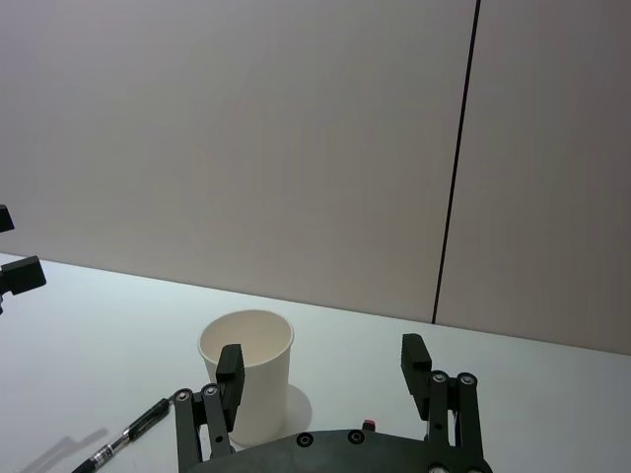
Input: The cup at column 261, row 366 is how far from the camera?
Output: approximately 327 mm
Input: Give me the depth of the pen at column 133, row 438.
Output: approximately 394 mm
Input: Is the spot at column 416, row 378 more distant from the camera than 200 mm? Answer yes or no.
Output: no
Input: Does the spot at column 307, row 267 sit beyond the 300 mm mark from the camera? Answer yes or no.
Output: yes
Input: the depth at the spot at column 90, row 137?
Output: approximately 604 mm
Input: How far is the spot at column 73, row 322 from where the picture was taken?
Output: approximately 556 mm
